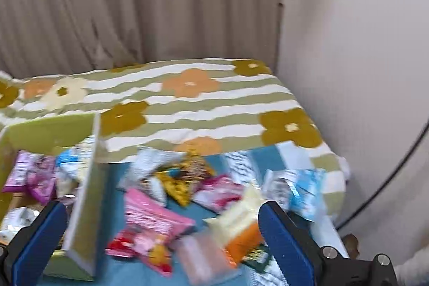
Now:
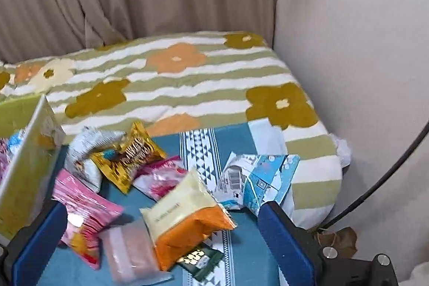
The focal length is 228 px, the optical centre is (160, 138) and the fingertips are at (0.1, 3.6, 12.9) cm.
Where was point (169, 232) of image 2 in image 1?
[239, 236]
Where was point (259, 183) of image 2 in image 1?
[301, 191]
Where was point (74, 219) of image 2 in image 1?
[156, 232]
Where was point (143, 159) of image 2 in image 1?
[202, 176]
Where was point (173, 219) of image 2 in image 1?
[242, 224]
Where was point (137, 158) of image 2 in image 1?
[197, 175]
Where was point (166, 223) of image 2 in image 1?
[236, 228]
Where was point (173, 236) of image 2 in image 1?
[243, 239]
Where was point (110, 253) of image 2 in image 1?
[186, 259]
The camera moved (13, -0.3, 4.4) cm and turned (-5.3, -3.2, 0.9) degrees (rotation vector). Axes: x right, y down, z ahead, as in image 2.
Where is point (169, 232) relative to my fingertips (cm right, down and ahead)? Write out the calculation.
Same point in image 1: (239, 236)
Lens distortion: too large to triangulate
Depth ≈ 26.4 cm
Right of the camera ≈ 1.1 cm
Down from the camera ≈ 11.6 cm
From the fingertips = (right, down, depth) - fingertips = (1.1, 11.6, 26.4) - (0.1, 3.6, 12.9) = (1.0, 8.0, 13.5) cm
If I closed now, would that point be between the fingertips? no
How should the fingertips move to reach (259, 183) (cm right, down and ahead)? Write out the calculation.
Same point in image 1: (301, 191)
Lens distortion: too large to triangulate
Depth ≈ 28.0 cm
Right of the camera ≈ 13.3 cm
Down from the camera ≈ 5.9 cm
From the fingertips = (right, down, depth) - fingertips = (13.3, 5.9, 28.0) - (0.1, 3.6, 12.9) = (13.2, 2.3, 15.1) cm
If I closed now, would that point be between the fingertips? no
